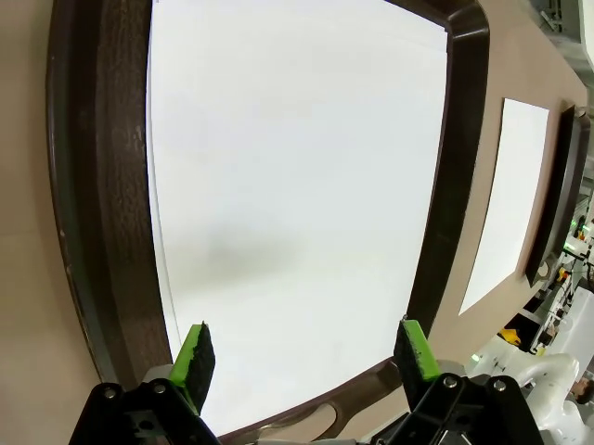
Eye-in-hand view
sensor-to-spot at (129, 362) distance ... 6.6 in
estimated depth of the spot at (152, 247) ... 6.2 in
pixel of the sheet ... (297, 185)
